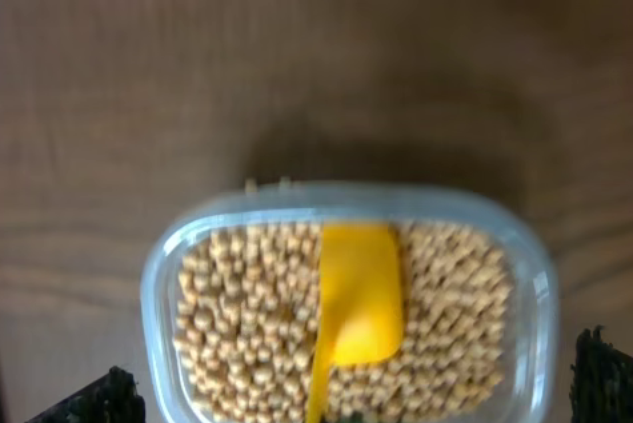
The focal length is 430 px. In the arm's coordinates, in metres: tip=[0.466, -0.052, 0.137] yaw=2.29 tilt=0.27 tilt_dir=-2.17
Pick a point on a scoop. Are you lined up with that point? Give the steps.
Scoop: at (361, 322)
Where the gripper would land: (354, 298)
Offset right in the picture ≈ 0.003 m
Offset up in the picture ≈ -0.009 m
Picture right, in the arm's axes = (cos(yaw), sin(yaw)) = (cos(2.29), sin(2.29)) = (-0.659, 0.752)
Picture up, in the arm's axes = (-sin(yaw), cos(yaw)) = (-0.752, -0.659)
Move = offset right × picture right + offset up × picture up = 0.003 × (-0.659, 0.752) + (-0.009) × (-0.752, -0.659) = (0.005, 0.008) m
New position = tip + move = (0.466, -0.052) + (0.005, 0.008) = (0.471, -0.044) m
Length of the move = √(0.005² + 0.008²) = 0.009 m
Lined up (within 0.02 m)? 0.009 < 0.02, so yes
